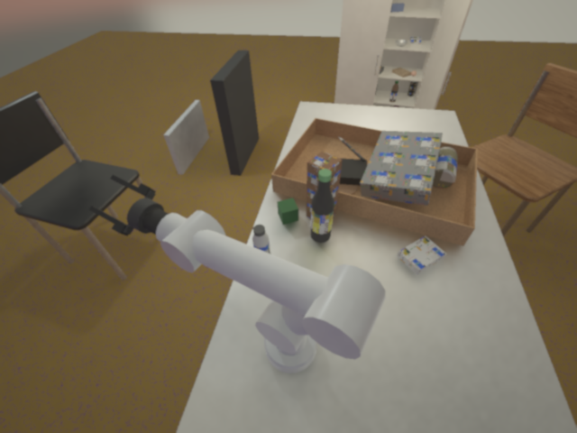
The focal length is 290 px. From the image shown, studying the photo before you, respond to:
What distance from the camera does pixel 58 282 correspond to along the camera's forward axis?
5.429ft

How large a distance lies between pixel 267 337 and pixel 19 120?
62.54 inches

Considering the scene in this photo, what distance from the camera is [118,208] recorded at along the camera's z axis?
2057mm

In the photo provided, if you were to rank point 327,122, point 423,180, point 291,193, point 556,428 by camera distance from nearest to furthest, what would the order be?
point 556,428, point 423,180, point 291,193, point 327,122

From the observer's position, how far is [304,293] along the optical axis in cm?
41.9

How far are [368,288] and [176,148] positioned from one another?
2080mm

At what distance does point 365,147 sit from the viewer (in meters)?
1.172

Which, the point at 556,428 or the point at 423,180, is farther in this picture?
the point at 423,180

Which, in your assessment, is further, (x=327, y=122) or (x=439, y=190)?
(x=327, y=122)

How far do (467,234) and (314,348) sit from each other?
0.518 meters

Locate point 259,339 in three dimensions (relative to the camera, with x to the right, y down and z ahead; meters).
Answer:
(-0.066, 0.278, 0.665)

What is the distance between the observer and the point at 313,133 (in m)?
1.226

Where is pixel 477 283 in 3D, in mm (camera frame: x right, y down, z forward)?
(478, 170, 745)

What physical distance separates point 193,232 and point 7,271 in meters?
1.876

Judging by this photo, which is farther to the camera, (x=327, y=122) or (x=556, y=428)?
(x=327, y=122)

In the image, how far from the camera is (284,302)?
44.3 cm

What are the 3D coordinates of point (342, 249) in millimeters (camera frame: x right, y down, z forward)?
(152, 93, 832)

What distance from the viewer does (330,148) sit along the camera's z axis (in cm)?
117.5

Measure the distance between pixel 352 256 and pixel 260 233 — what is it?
27.3 centimetres

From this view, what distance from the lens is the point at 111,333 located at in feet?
4.743

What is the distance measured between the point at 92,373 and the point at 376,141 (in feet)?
5.215

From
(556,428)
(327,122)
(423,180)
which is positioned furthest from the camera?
(327,122)

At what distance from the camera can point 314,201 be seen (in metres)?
0.757
